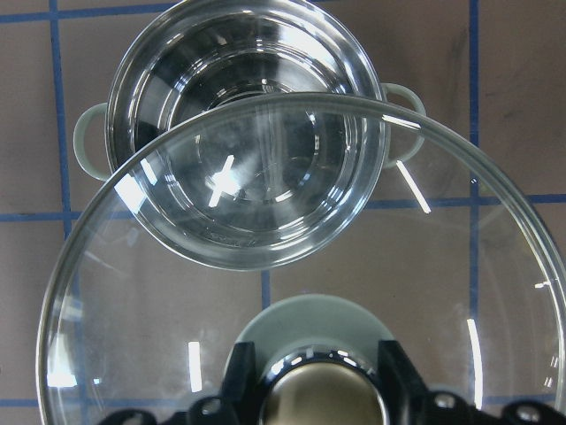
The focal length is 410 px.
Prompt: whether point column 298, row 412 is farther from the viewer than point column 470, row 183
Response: No

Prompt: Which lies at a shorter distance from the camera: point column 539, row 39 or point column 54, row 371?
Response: Point column 54, row 371

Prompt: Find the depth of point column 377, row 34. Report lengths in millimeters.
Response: 458 mm

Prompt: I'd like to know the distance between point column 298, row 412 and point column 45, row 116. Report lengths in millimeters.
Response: 496 mm

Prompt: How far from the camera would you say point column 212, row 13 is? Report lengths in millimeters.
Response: 350 mm

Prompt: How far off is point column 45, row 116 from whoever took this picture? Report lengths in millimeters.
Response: 485 mm

